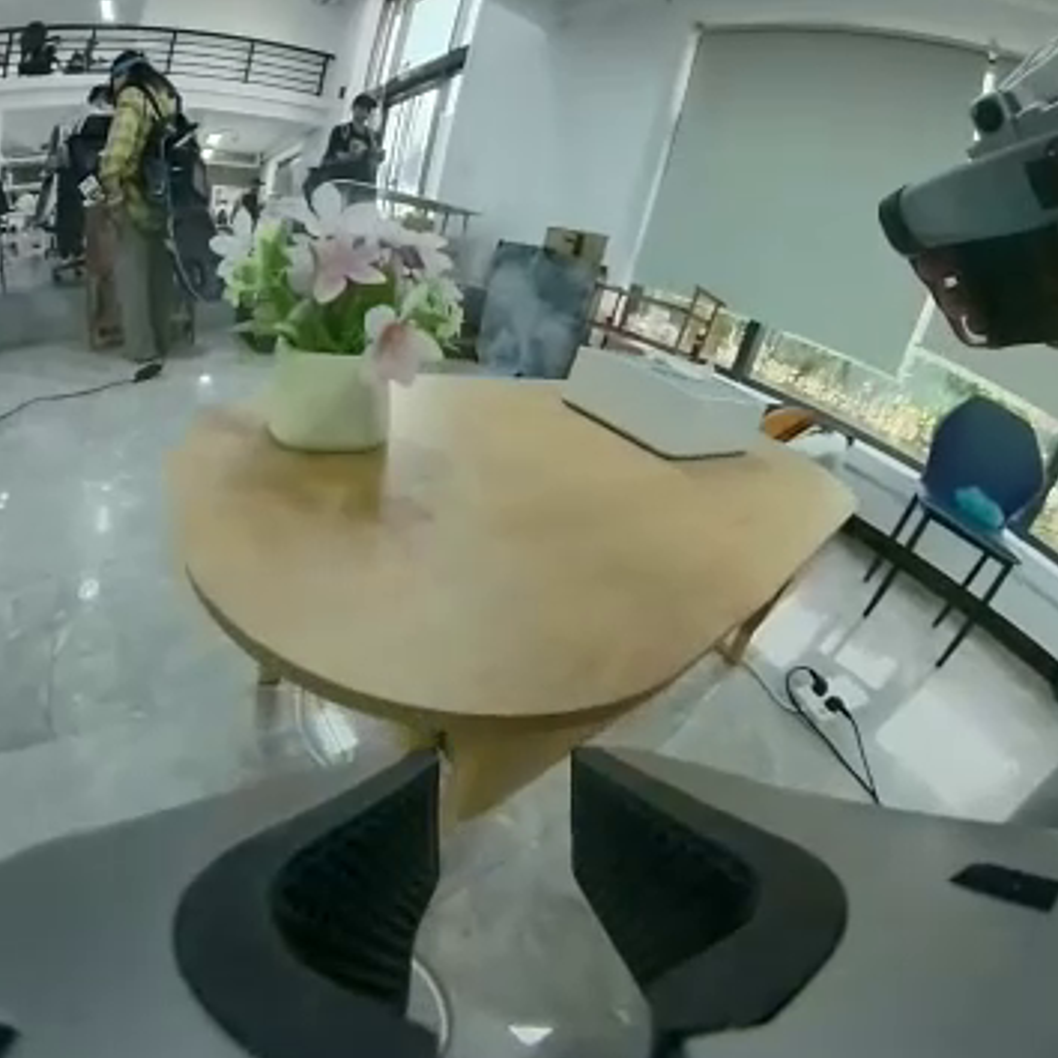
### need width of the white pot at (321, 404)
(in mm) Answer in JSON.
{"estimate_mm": 94}

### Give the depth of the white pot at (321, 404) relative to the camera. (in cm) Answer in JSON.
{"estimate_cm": 32.0}

